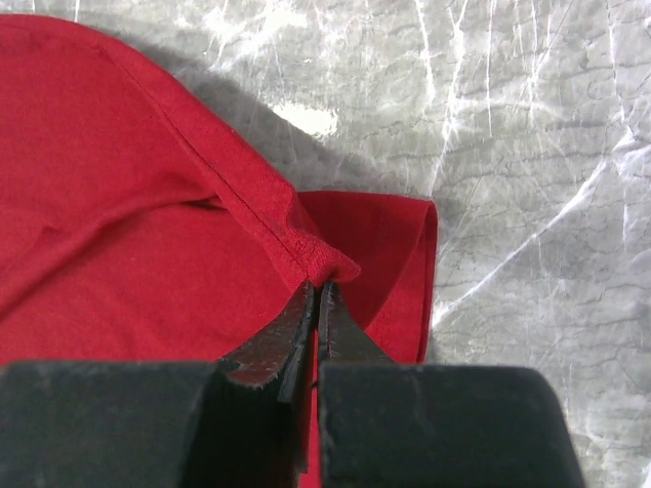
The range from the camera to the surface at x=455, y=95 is 19cm.
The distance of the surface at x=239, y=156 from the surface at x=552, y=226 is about 15cm.
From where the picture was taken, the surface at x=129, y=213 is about 25cm away.
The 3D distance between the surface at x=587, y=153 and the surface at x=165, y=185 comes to 22cm.
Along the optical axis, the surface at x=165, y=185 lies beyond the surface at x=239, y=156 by 5cm.
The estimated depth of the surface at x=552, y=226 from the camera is 19cm.
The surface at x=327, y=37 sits 20cm from the camera.
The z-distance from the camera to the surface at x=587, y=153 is 17cm.
